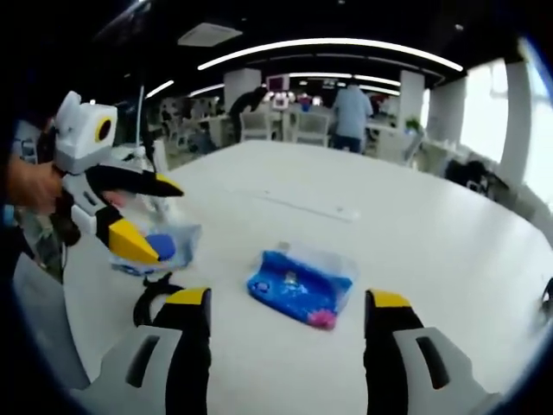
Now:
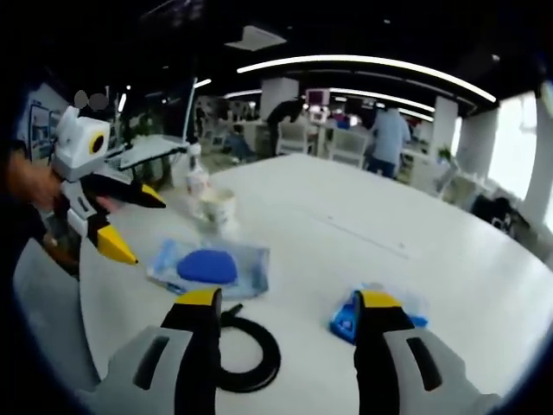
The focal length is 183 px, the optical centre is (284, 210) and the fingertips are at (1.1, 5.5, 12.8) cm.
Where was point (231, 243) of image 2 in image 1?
[174, 227]
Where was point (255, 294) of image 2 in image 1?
[185, 264]
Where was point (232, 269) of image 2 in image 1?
[171, 247]
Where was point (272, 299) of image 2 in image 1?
[200, 267]
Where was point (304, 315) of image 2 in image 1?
[226, 279]
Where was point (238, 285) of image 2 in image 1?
[174, 259]
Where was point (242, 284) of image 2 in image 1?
[177, 258]
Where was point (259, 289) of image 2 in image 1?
[188, 259]
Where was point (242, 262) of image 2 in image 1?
[179, 240]
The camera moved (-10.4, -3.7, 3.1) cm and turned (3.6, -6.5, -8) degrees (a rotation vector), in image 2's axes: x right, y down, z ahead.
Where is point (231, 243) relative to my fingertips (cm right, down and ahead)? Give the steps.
In image 1: (174, 227)
Lens distortion: too large to triangulate
Depth by eye ≈ 34.3 cm
Right of the camera ≈ -10.3 cm
Down from the camera ≈ 6.5 cm
From the fingertips = (right, down, depth) - fingertips = (-10.3, 6.5, 34.3) - (1.1, 5.5, 12.8) = (-11.4, 1.0, 21.5) cm
Between the fingers? no
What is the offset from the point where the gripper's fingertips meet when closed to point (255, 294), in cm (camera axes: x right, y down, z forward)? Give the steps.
In image 1: (185, 264)
Lens distortion: too large to triangulate
Depth by eye ≈ 24.3 cm
Right of the camera ≈ -4.1 cm
Down from the camera ≈ 12.2 cm
From the fingertips = (right, down, depth) - fingertips = (-4.1, 12.2, 24.3) - (1.1, 5.5, 12.8) = (-5.2, 6.7, 11.5) cm
Between the fingers? no
